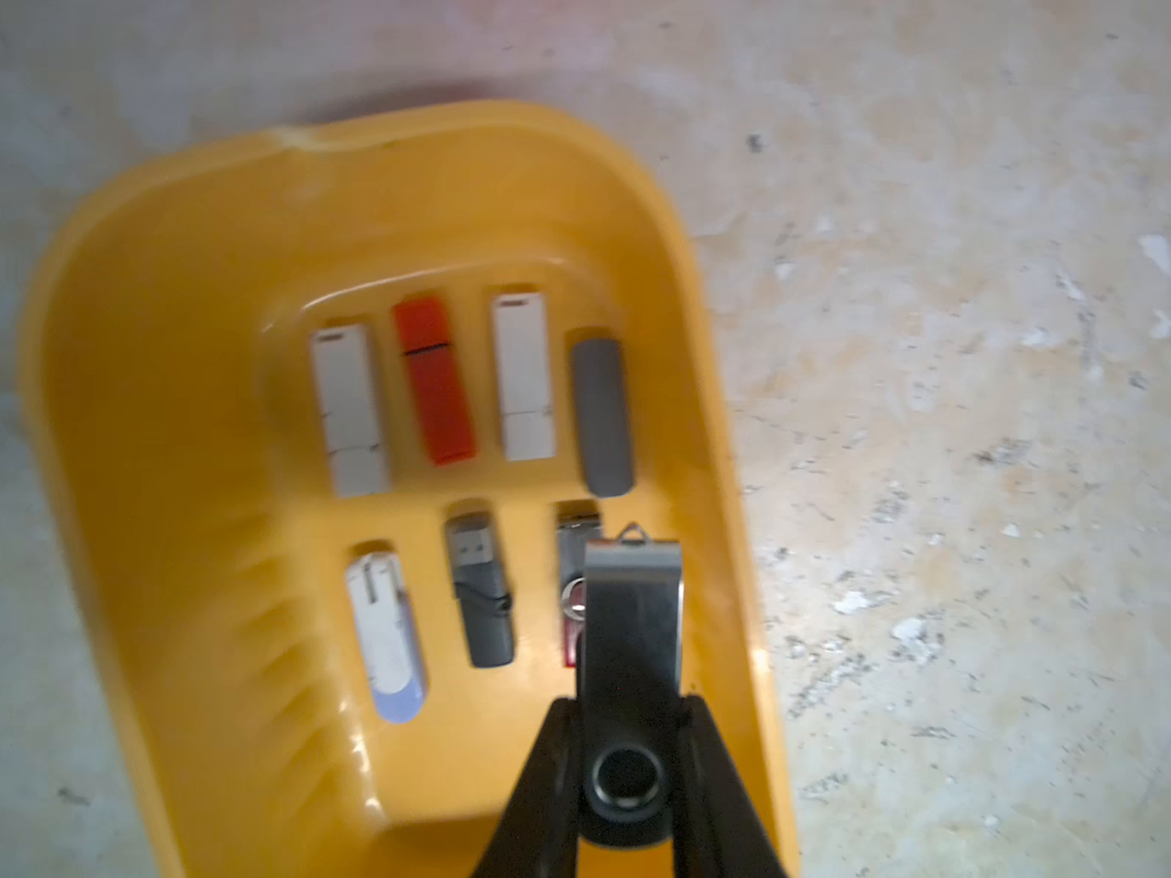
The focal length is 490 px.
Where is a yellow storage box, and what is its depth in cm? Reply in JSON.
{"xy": [167, 396], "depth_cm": 14.8}
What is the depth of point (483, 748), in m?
0.19
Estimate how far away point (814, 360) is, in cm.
19.6
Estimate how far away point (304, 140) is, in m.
0.12
